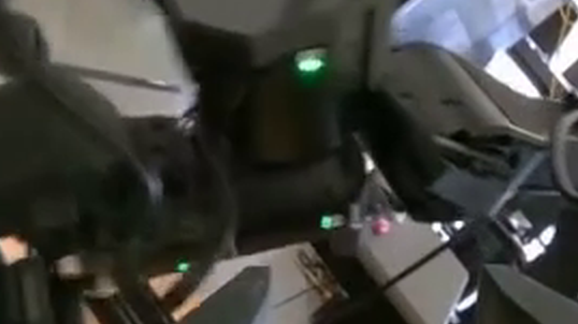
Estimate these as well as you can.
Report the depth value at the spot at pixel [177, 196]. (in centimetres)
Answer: 24.8
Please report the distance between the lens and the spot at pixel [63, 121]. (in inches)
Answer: 9.2
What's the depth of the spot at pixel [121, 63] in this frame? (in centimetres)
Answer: 367.4
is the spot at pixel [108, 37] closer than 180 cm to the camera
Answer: no
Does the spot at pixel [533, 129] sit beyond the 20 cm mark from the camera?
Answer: yes
